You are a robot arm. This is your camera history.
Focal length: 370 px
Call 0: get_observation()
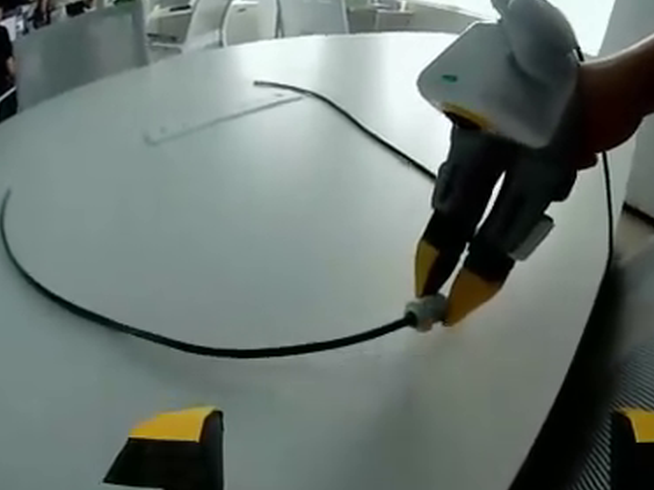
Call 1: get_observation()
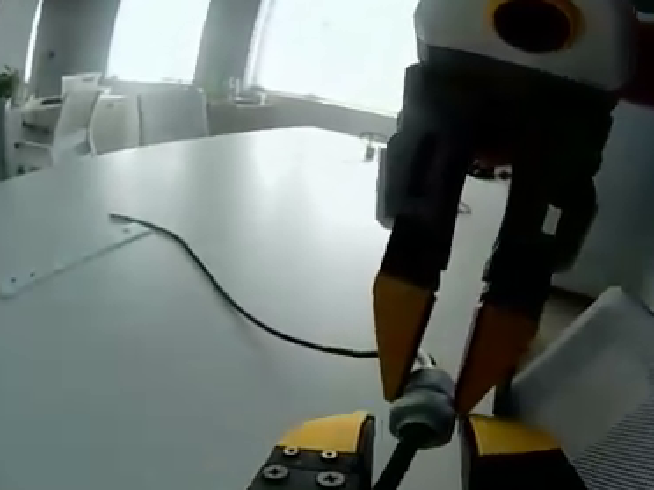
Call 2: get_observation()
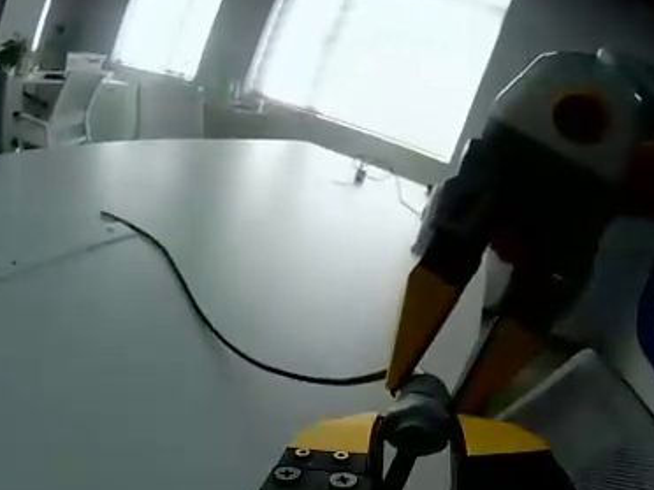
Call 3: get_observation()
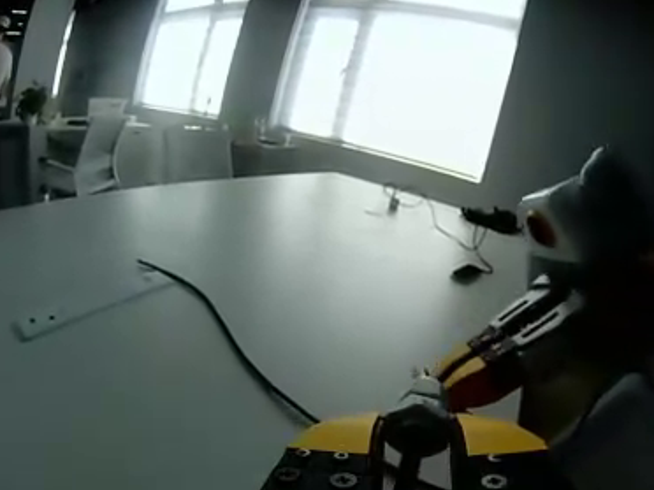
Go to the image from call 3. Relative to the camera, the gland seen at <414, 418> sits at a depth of 0.107m.
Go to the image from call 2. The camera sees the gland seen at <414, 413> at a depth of 0.106m.
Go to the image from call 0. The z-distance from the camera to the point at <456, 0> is 2.242m.
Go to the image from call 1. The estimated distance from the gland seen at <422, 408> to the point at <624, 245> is 2.416m.
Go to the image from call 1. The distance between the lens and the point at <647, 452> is 0.157m.
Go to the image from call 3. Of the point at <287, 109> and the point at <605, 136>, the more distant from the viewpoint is the point at <287, 109>.
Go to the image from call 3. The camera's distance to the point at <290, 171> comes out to 2.903m.
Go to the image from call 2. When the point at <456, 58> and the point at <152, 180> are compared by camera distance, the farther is the point at <456, 58>.
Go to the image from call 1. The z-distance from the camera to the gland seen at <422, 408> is 0.116m.
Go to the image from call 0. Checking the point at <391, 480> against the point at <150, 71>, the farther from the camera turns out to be the point at <150, 71>.
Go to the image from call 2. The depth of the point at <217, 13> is 2.997m.
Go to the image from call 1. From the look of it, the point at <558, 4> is 0.072m from the camera.
